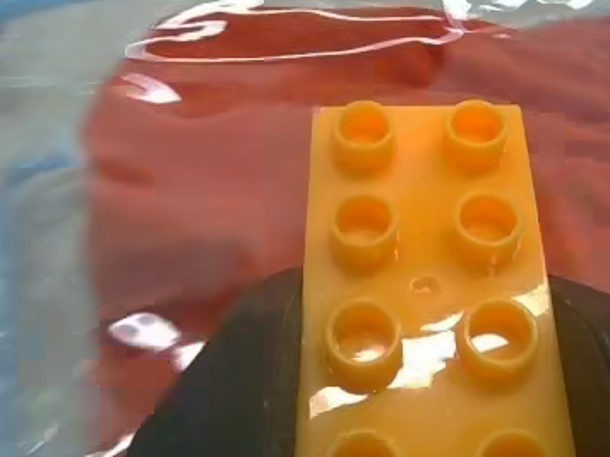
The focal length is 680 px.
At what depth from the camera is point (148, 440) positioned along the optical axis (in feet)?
0.207

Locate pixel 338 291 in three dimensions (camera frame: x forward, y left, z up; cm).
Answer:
(8.8, -0.4, -0.8)

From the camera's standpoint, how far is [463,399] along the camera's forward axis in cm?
7.6

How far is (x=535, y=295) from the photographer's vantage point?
84 millimetres

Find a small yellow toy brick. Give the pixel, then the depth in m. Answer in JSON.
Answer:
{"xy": [430, 404], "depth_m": 0.076}

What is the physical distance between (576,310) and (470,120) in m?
0.034

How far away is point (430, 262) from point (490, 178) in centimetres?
1.7

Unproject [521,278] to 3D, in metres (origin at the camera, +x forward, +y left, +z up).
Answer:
(0.085, -0.028, -0.006)

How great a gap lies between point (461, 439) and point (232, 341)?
0.091 ft

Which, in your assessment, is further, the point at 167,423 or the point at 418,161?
the point at 418,161

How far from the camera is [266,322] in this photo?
7.9 centimetres

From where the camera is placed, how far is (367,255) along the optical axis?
3.41 inches

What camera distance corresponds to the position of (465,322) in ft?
0.260

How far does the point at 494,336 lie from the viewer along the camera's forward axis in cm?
8.1

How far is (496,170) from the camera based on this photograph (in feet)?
0.312

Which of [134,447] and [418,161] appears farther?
[418,161]

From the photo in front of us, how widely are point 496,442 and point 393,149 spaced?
44 mm
